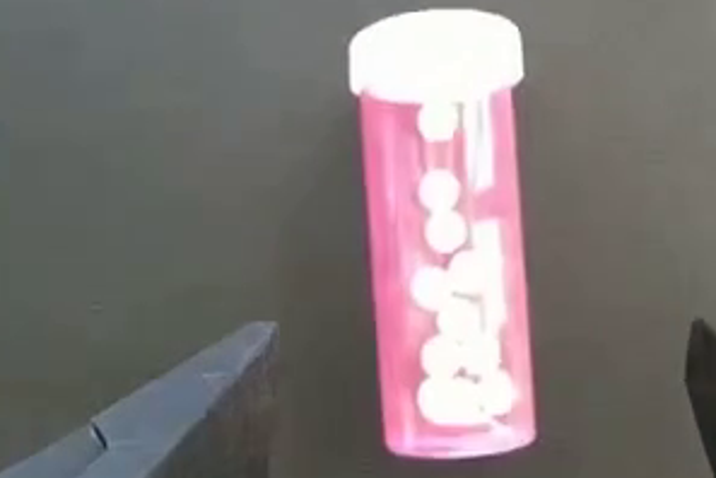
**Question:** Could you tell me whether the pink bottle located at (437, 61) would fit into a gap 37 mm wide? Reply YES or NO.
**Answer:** YES

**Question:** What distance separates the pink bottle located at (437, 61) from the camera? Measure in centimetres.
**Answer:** Looks like 12.0 cm.

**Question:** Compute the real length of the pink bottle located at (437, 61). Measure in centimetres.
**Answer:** I'd put the pink bottle located at (437, 61) at 6.7 cm.

